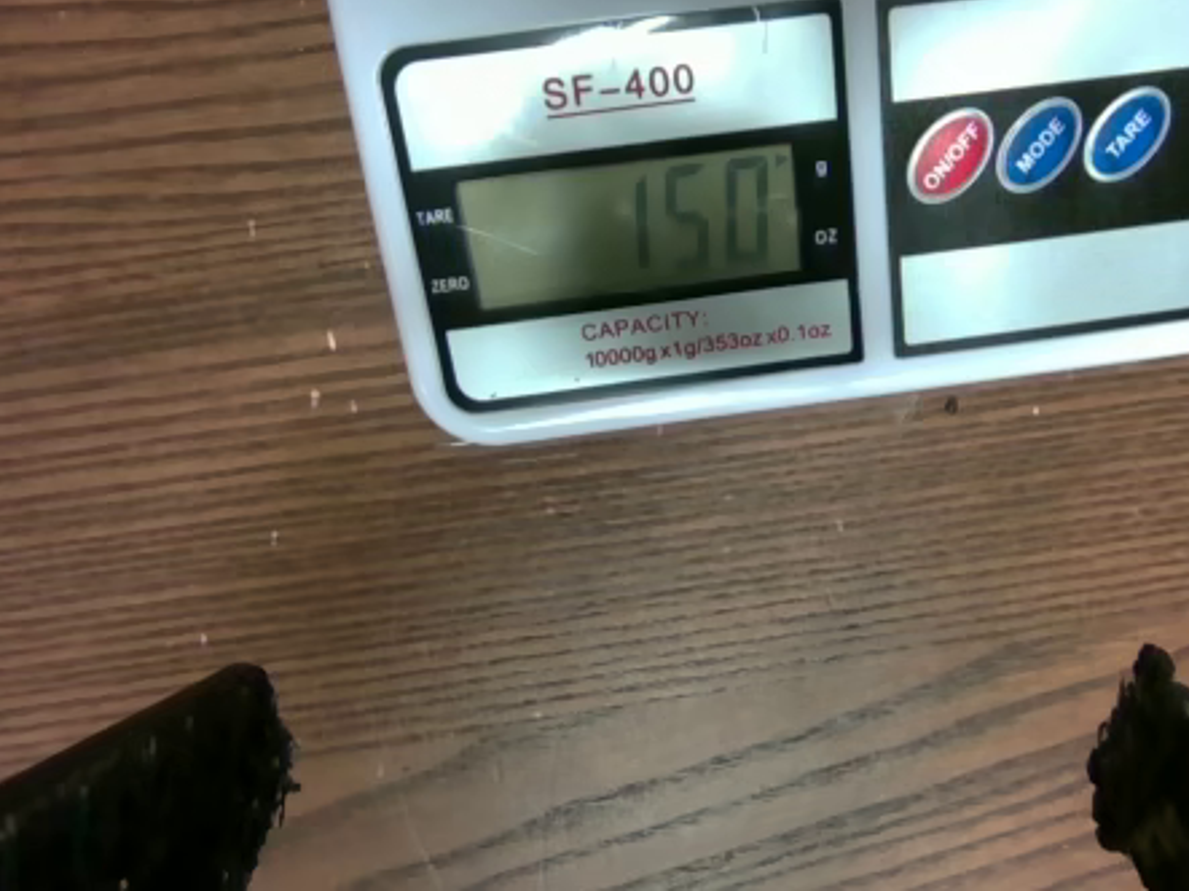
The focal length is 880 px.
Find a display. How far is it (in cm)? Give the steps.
Position in the image: (650, 224)
Edges: (471, 245), (796, 208)
Apparent size = √((796 - 471)² + (245 - 208)²) = 327 px
True size ≈ 5.1 cm
Distance from the camera = focal length × true size / apparent size = 880 × 5.1 / 327 = 13.7 cm
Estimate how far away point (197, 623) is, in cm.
16.1
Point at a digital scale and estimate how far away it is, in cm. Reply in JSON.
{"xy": [795, 165], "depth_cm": 13.4}
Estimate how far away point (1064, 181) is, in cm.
13.8
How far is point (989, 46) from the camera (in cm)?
13.1
